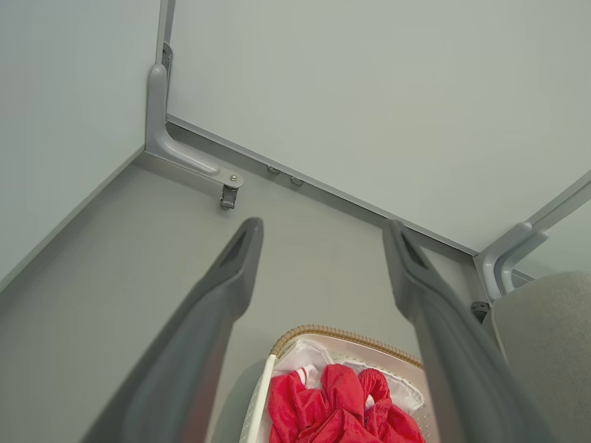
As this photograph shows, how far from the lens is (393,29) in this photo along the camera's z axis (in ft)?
1.680

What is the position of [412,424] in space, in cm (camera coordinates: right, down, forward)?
(16.6, 28.8, 41.7)

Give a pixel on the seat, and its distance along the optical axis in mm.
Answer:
(584, 357), 444 mm

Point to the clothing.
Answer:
[338,409]

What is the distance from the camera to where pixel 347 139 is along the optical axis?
679 millimetres

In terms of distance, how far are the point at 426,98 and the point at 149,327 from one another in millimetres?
658

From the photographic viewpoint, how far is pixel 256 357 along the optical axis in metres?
0.525

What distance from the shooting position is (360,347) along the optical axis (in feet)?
1.476

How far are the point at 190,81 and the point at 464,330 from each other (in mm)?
717

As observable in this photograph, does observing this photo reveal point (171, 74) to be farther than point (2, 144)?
Yes

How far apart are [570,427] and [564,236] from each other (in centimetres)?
54.5

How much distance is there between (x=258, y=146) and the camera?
732 mm

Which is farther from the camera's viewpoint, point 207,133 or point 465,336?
point 207,133

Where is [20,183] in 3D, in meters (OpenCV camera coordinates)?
(-0.312, -0.043, 0.347)

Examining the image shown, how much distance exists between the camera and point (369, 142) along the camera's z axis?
67.4cm

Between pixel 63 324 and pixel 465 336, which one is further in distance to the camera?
pixel 63 324

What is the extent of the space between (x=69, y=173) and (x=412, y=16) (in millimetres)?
596

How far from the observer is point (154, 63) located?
0.512 meters

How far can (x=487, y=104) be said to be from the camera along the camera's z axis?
0.570 meters
